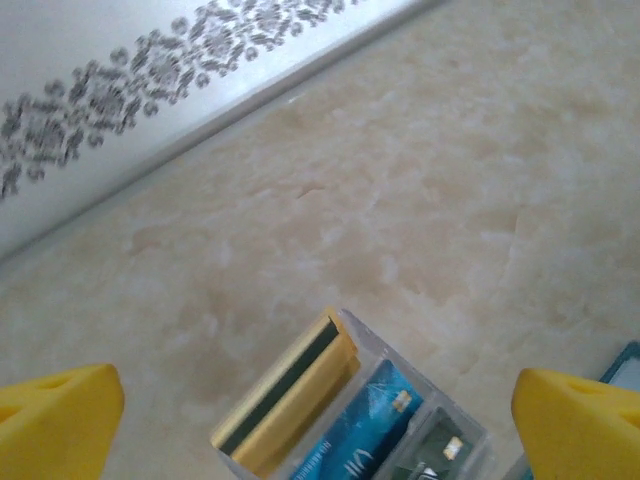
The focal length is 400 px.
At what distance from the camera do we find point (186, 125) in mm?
413

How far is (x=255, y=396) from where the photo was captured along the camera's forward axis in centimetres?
20.2

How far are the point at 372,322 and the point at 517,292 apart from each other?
0.109m

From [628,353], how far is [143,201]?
1.327 ft

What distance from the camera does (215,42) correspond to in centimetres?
37.6

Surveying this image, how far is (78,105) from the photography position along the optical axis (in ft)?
1.099

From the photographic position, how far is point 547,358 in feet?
0.860

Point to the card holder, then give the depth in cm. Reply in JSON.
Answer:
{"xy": [627, 363], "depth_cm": 24.8}

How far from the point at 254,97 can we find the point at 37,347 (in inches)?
12.54

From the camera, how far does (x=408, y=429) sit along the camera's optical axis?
208 millimetres

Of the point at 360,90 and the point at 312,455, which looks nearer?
the point at 312,455

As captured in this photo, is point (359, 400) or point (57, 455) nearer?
point (57, 455)

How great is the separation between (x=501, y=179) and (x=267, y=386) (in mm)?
267

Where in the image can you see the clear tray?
(350, 425)

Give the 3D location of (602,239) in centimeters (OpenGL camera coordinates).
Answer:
(22.4, 0.3, -30.2)

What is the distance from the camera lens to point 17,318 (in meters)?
0.327

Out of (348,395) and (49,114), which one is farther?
(49,114)

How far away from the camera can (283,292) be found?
0.311 meters

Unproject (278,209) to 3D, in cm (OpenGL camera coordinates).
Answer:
(-3.1, 3.0, -35.3)
